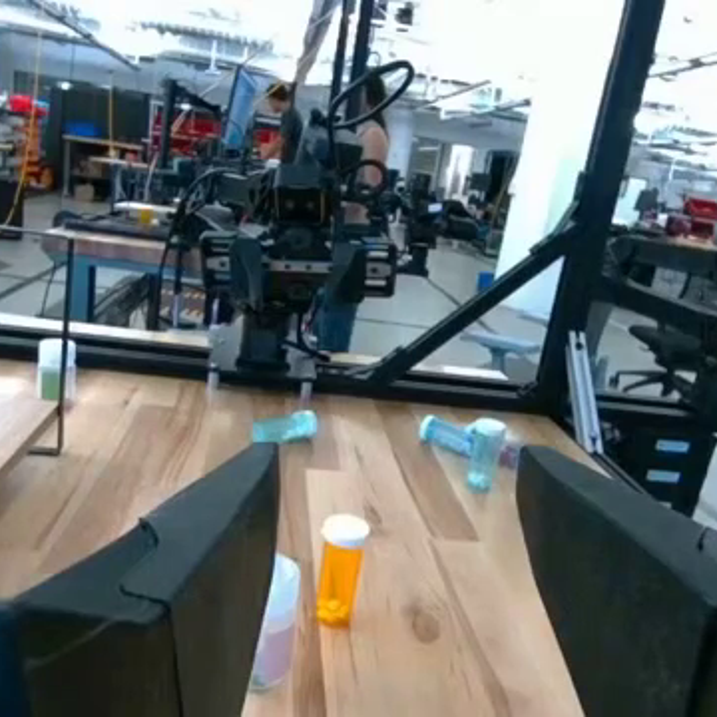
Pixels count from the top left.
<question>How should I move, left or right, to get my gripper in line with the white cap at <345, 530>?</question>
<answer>left</answer>
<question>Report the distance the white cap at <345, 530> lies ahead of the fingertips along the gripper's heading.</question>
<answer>approximately 0.216 m</answer>
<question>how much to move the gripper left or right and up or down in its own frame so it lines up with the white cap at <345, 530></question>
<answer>0.015 m left; 0.159 m down</answer>
